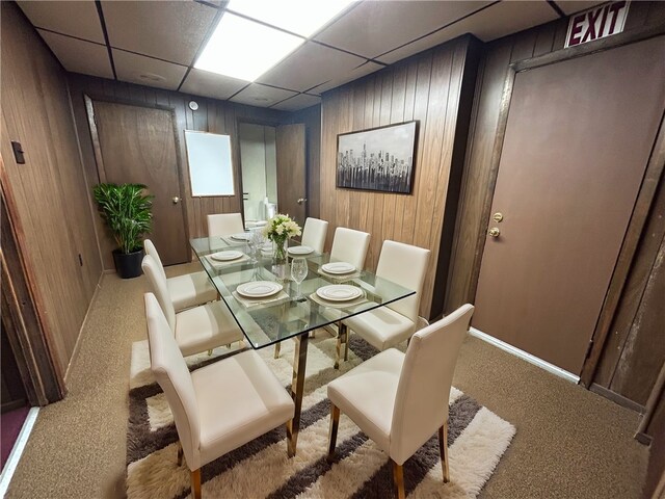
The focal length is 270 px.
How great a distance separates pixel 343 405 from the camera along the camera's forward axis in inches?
45.7

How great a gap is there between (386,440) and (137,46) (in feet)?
10.6

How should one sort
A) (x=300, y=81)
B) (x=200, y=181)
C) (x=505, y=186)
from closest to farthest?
(x=505, y=186), (x=300, y=81), (x=200, y=181)

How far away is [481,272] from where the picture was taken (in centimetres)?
228

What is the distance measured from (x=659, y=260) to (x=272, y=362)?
7.78 feet

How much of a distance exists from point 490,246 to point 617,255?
2.35 ft

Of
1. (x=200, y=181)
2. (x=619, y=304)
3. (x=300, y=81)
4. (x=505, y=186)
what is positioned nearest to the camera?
(x=619, y=304)

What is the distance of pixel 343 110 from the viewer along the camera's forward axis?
3.11 metres

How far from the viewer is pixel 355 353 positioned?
6.71ft

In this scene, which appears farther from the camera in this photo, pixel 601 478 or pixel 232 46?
pixel 232 46

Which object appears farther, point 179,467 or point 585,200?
point 585,200

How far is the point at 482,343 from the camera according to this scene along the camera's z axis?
2.24 metres

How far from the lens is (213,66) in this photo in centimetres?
265

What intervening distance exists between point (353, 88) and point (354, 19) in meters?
1.18

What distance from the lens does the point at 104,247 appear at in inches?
134

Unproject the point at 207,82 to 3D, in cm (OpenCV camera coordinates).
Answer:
(-144, -192, 311)

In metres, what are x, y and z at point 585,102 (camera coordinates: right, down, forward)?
(1.56, -0.91, 1.67)

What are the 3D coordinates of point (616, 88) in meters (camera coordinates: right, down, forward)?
(1.64, -0.92, 1.56)

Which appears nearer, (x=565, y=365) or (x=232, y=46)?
(x=565, y=365)

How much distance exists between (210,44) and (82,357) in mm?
2571

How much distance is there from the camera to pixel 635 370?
1.60 m

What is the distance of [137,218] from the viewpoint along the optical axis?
3.31 meters

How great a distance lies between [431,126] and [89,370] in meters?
3.09
